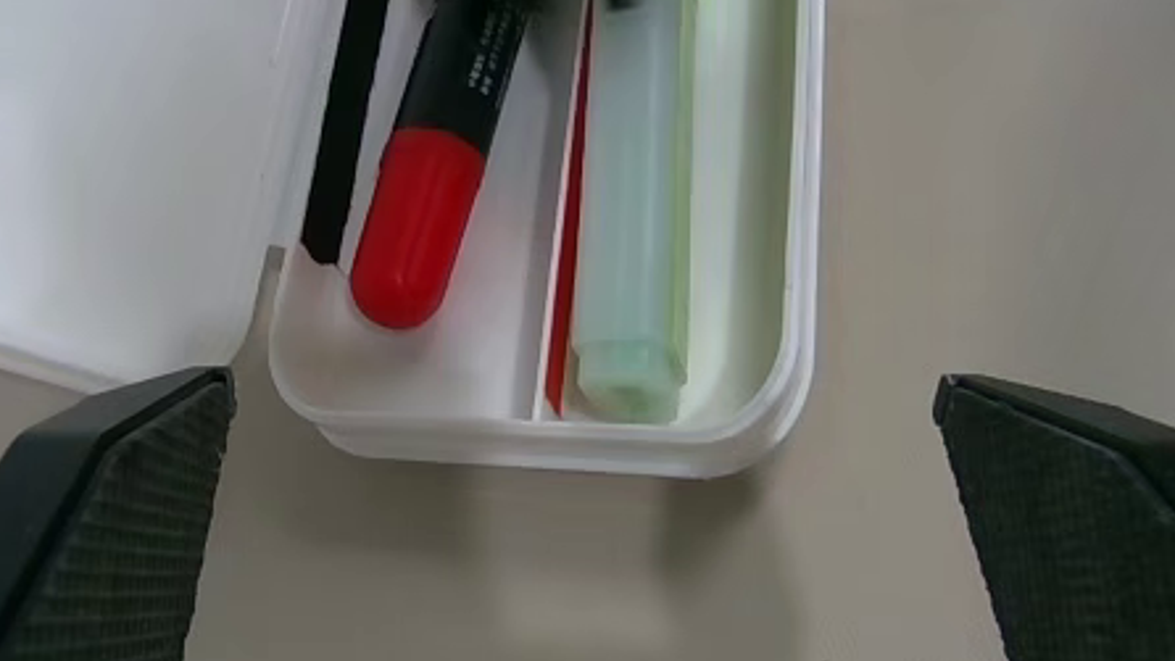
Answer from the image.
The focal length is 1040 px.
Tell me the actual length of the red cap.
It measures roughly 3.1 centimeters.
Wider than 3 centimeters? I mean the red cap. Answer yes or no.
No
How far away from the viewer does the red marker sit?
16.6 centimeters or so.
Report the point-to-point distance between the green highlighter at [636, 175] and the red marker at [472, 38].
Estimated: 3.9 centimeters.
